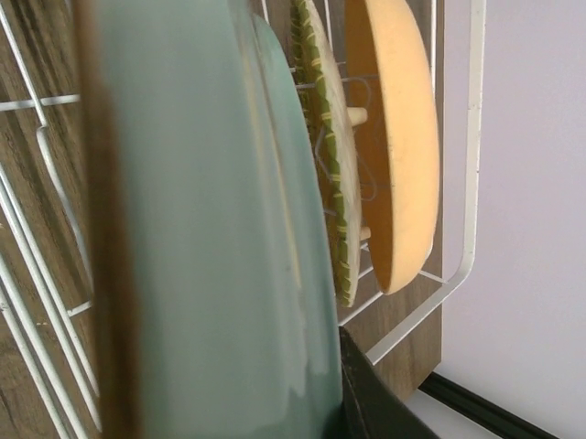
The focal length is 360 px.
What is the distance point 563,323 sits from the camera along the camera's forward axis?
443 mm

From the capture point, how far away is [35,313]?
0.657 feet

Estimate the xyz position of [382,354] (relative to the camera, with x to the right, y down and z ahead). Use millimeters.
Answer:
(62, 92, 243)

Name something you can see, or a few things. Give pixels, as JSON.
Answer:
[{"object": "green-rimmed plate", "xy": [325, 155]}, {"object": "orange plate", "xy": [394, 137]}]

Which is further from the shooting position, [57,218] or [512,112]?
[512,112]

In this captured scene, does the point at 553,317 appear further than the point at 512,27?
Yes

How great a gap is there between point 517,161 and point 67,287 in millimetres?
468

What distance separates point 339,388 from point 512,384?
60.4 cm

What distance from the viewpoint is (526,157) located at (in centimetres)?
41.4

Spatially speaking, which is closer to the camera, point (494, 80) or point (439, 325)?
point (494, 80)

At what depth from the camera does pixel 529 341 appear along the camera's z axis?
19.12 inches

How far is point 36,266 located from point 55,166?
5.6cm

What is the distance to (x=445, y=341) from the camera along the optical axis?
23.40 inches

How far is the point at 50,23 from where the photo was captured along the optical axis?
0.181m

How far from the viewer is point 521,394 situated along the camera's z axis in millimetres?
522

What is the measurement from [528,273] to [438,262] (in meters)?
0.116

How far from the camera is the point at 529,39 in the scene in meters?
0.374

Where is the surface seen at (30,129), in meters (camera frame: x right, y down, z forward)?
(-0.136, -0.047, 0.184)
